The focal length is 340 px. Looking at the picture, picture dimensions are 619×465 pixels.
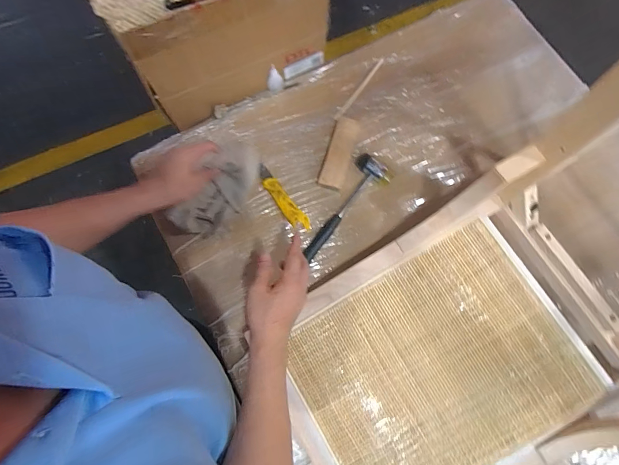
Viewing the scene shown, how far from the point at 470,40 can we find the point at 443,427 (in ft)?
2.781

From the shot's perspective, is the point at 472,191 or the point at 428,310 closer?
the point at 472,191

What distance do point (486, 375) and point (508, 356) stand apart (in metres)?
0.050

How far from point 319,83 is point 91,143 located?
1.331 metres

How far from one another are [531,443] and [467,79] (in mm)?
747

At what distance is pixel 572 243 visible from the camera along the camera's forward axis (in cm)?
69.8

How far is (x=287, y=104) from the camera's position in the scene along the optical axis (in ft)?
2.552

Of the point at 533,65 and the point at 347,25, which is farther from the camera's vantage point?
the point at 347,25

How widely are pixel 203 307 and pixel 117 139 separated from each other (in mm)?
1302

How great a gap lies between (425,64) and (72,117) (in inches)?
73.06

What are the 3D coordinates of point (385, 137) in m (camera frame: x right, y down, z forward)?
(0.169, -0.213, 0.753)

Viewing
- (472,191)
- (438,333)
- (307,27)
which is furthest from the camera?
(307,27)

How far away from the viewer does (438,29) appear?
83.6 centimetres

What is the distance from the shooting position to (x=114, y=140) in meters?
1.602

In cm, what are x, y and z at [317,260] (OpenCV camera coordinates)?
(1.6, 5.7, 68.9)

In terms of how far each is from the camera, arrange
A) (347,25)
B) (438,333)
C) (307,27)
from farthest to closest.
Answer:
(347,25) > (307,27) > (438,333)

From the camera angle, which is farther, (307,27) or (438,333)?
(307,27)

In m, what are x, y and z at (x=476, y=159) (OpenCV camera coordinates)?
(0.355, -0.155, 0.717)

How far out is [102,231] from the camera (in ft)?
1.538

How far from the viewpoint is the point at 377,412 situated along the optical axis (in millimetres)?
586

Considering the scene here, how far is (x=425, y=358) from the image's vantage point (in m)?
0.587

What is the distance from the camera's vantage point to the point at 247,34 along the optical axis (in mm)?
626

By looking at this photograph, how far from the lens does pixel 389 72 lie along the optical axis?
795 mm
